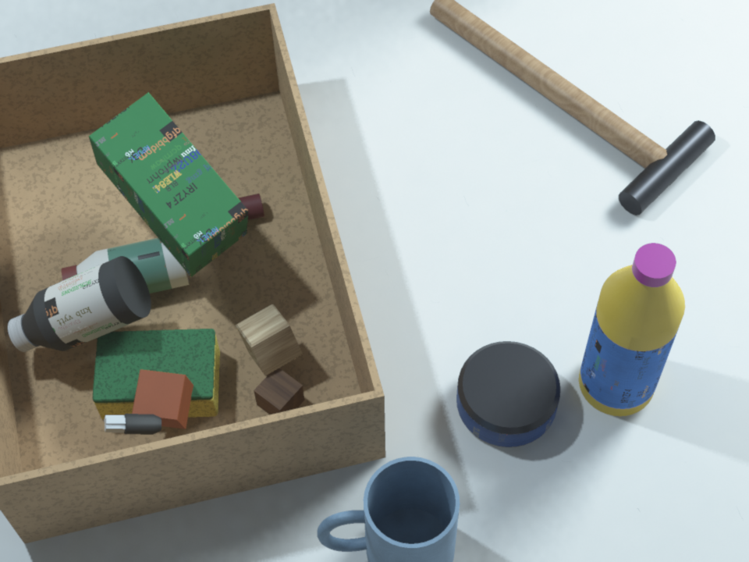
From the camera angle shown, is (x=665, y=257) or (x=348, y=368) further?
(x=348, y=368)

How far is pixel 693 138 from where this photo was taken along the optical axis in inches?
49.30

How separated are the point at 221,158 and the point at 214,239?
0.184m

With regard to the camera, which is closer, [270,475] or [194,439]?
[194,439]

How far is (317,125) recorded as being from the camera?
1299 millimetres

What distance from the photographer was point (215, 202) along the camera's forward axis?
1.110 metres

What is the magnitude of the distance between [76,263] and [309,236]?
0.689 feet

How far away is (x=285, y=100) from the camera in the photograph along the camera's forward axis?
126.1 centimetres

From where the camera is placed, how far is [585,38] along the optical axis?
134.7 cm

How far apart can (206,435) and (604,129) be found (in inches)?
19.54

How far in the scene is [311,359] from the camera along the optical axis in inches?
46.10

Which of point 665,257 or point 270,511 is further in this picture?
point 270,511

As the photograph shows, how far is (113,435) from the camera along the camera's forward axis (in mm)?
1138

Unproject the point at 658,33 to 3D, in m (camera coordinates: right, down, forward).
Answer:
(0.282, -0.246, 1.349)

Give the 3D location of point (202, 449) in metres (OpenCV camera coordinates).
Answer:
(-0.130, 0.127, 1.026)

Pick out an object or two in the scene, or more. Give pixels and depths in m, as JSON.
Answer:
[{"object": "block", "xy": [164, 396], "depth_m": 1.076}, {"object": "plug", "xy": [133, 424], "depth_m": 1.054}]

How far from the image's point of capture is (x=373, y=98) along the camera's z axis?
131.4 centimetres

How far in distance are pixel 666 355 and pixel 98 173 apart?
21.68 inches
